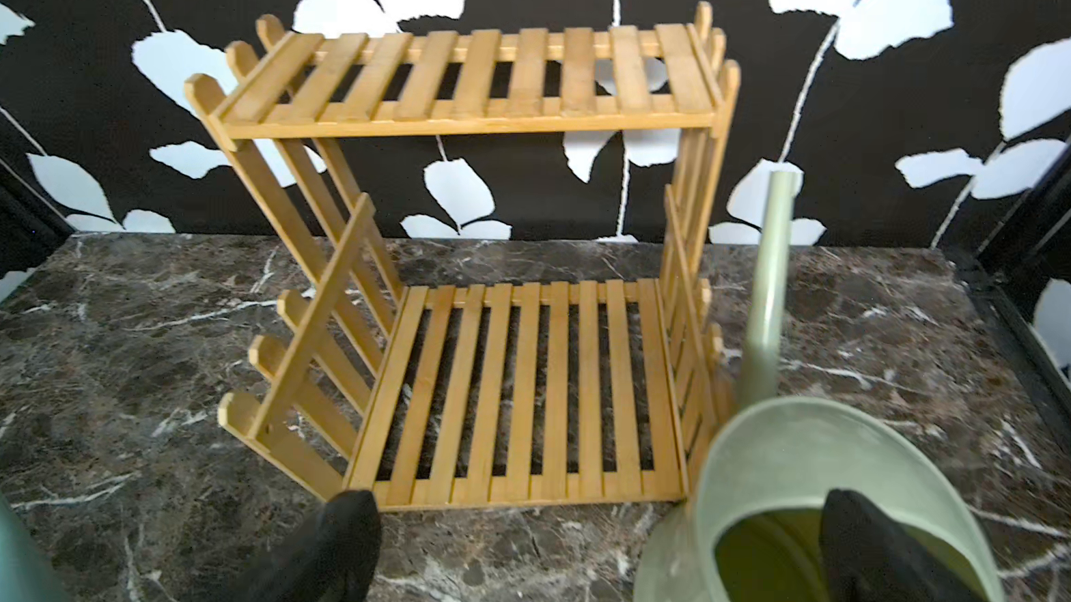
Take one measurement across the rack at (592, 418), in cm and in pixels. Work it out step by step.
Real size ~ 33.2 cm
Edge pixels: (461, 36), (475, 506)
Apparent size = sqrt((475 - 461)**2 + (506 - 36)**2) = 470 px
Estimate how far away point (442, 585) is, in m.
0.35
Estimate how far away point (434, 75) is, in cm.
27.8
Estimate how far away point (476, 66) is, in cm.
28.4
